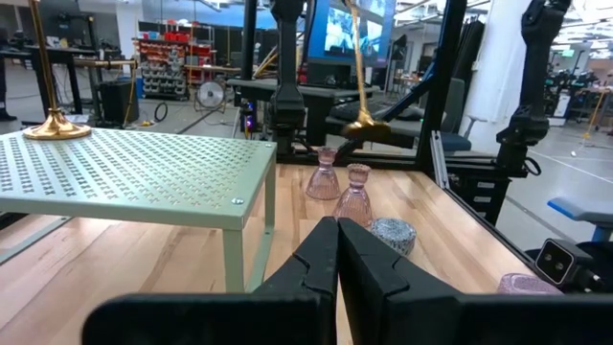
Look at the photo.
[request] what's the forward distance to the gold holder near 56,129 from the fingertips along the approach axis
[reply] 0.267 m in the pointing direction.
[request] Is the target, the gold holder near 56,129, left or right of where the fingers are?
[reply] Left, that's it.
